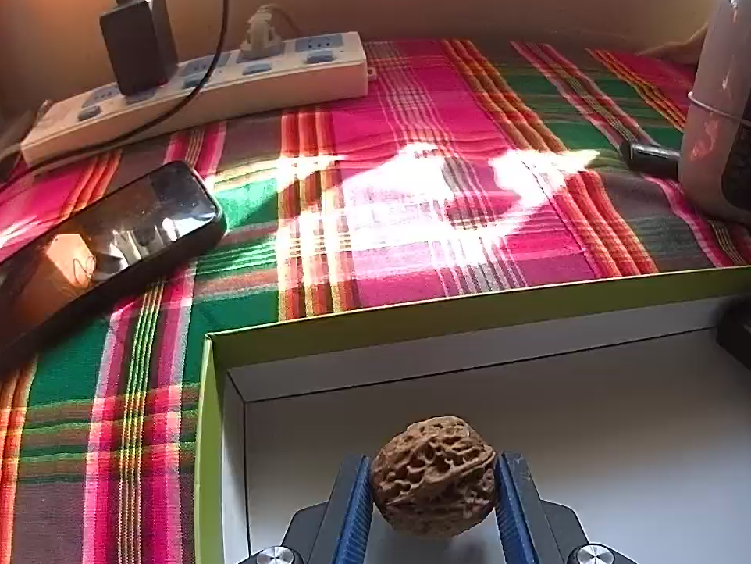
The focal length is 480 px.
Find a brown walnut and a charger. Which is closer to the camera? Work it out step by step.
Brown walnut: pixel (433, 486), depth ≈ 10.4 cm
Charger: pixel (197, 86), depth ≈ 23.8 cm
Depths: 10.4 < 23.8
Closer: brown walnut
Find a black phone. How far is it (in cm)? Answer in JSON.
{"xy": [80, 274], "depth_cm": 16.6}
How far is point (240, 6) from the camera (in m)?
0.324
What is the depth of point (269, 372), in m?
0.136
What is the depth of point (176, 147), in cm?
24.6
